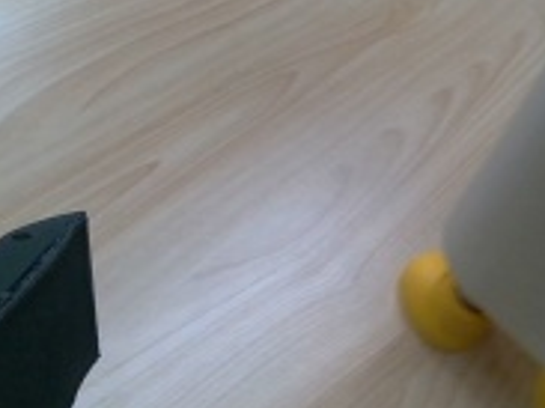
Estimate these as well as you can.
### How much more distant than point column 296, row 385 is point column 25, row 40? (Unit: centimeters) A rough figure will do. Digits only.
7

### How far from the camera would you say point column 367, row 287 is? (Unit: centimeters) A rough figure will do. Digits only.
29

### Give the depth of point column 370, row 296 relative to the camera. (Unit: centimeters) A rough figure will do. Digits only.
29

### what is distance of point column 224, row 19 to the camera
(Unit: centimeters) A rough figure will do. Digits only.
37

